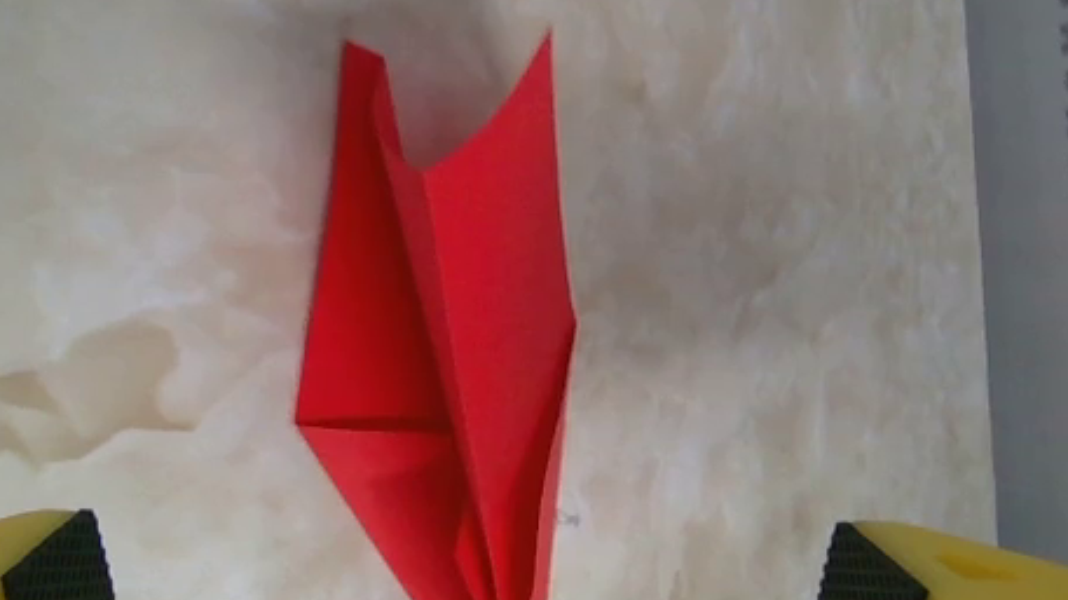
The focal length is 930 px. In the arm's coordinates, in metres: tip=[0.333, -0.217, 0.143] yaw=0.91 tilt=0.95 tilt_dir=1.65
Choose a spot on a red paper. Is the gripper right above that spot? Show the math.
Red paper: at (443, 322)
Going straight down, the gripper lands at: (2, 450)
Error right in the image ≈ 0.078 m
Error up in the image ≈ 0.027 m
Image right, in the arm's axes = (cos(yaw), sin(yaw)) = (cos(0.91), sin(0.91)) = (0.614, 0.790)
Image up, in the arm's axes = (-sin(yaw), cos(yaw)) = (-0.790, 0.614)
Move = error right × image right + error up × image up = 0.078 × (0.614, 0.790) + 0.027 × (-0.790, 0.614) = (0.027, 0.078) m
Target = tip + move = (0.333, -0.217) + (0.027, 0.078) = (0.360, -0.139) m
Length of the move = √(0.027² + 0.078²) = 0.083 m
Lined up (within 0.02 m)? 0.083 ≥ 0.02, so no
